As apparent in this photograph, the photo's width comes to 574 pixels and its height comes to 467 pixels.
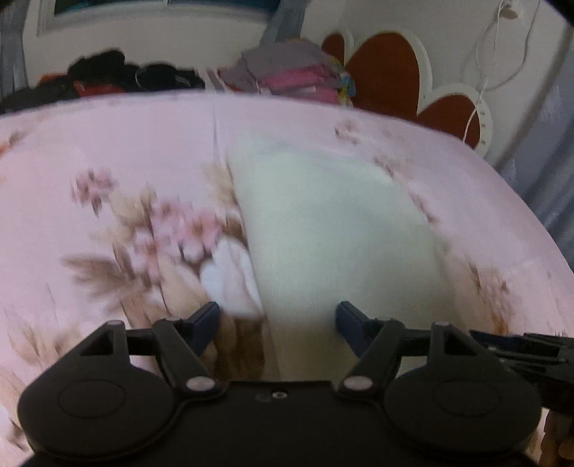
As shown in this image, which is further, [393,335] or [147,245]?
[147,245]

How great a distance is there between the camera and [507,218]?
0.454 m

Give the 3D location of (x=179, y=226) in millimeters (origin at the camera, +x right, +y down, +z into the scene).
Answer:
(-83, -14, 209)

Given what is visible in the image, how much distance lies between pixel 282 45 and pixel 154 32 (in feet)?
2.799

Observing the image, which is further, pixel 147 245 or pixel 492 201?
pixel 492 201

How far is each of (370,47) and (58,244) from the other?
1.700 meters

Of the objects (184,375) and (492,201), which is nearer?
(184,375)

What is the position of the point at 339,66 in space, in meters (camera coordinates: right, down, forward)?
(0.341, -1.023, 1.273)

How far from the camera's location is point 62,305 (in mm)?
134

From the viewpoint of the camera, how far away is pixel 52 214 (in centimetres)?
17.6

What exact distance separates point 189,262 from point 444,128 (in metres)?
1.204

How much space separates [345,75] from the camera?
1.249m

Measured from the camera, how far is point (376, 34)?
3.668 feet

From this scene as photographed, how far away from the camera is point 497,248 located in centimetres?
35.0

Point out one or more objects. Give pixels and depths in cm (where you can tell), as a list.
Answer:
- pink floral bedsheet (107,158): 24.0 cm
- pale cream-white garment (337,230)

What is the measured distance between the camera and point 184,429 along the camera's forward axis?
4.3 cm

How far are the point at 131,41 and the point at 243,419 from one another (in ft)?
6.504

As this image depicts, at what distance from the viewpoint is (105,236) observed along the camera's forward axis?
18.1 cm
